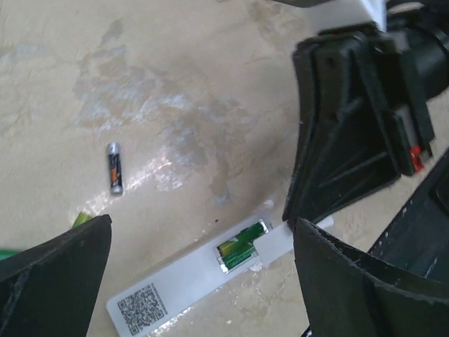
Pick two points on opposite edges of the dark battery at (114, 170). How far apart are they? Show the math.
Real size ≈ 4.3 cm
Edges: (112, 142), (117, 193)
Size in pixels = √((117 − 112)² + (193 − 142)²) = 51 px
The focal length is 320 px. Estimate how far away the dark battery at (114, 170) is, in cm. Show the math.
Distance from the camera = focal length × real size ÷ size in pixels = 320 × 4.3 ÷ 51 = 27.0 cm
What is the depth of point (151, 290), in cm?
23.0
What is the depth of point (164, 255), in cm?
26.0
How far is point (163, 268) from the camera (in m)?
0.245
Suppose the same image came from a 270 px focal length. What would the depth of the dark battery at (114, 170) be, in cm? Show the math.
Distance from the camera = focal length × real size ÷ size in pixels = 270 × 4.3 ÷ 51 = 22.8 cm
